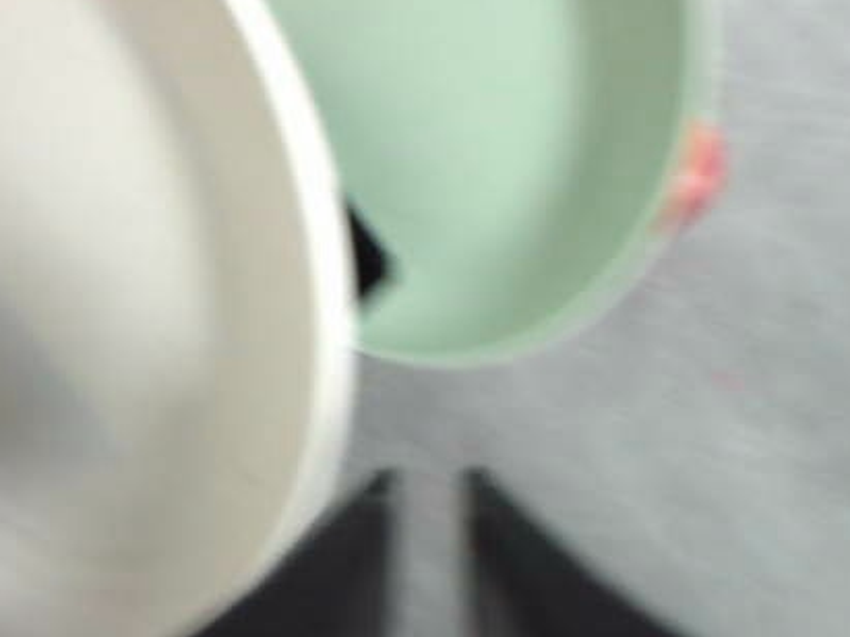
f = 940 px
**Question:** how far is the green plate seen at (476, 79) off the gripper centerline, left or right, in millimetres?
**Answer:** right 14

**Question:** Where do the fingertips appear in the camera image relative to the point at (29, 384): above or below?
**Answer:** below

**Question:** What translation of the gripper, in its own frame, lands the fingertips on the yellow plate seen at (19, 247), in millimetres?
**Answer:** left 98, up 7, forward 109

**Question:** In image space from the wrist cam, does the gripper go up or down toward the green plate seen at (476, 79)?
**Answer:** up

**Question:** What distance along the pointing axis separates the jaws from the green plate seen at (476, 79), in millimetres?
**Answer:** 201

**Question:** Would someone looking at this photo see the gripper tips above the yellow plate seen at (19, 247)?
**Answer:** no

